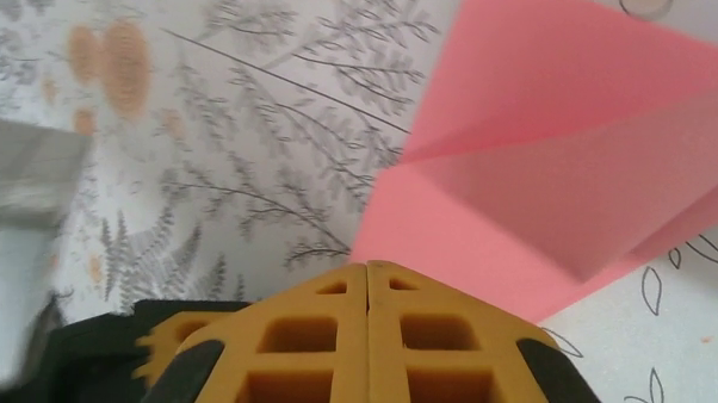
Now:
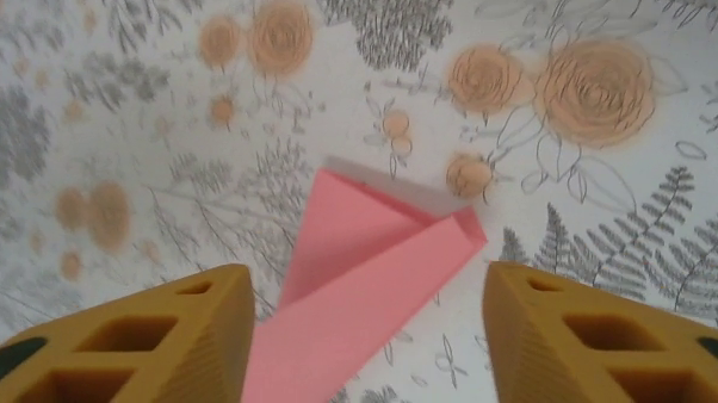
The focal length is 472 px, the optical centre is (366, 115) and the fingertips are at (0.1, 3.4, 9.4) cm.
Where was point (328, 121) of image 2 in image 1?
out of view
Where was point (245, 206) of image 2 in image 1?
[309, 80]
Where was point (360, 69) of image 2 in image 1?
out of view
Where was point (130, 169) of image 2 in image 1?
[152, 6]
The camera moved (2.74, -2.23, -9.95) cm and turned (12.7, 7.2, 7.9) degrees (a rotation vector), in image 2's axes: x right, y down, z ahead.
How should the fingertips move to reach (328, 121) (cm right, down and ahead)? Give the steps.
Match in image 1: out of view, so can't triangulate
Estimated depth ≈ 22.5 cm
Right of the camera = (x - centre x) * depth / focal length = (328 - 366) * 22.5 / 472 = -1.8 cm
Down from the camera = (y - centre y) * depth / focal length = (121 - 115) * 22.5 / 472 = 0.3 cm
Offset = (right, down, depth) - fingertips = (-1.8, 0.3, 22.5) - (0.1, 3.4, 9.4) = (-1.9, -3.1, 13.1) cm
If I closed now, would that point be between the fingertips? no
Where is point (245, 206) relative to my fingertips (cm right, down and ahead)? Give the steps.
Match in image 1: (309, 80)
Lens distortion: small
Corrected for the turn = (309, 80) rotated by (-12.7, -7.2, -7.9) degrees = (250, 198)
Disparity in y = 198 - 206 = -8 px, too small to triangulate
Estimated depth ≈ 24.8 cm
Right of the camera = (x - centre x) * depth / focal length = (245 - 366) * 24.8 / 472 = -6.4 cm
Down from the camera = (y - centre y) * depth / focal length = (206 - 115) * 24.8 / 472 = 4.8 cm
Offset = (right, down, depth) - fingertips = (-6.4, 4.8, 24.8) - (0.1, 3.4, 9.4) = (-6.5, 1.4, 15.4) cm
If I closed now, would that point be between the fingertips? no
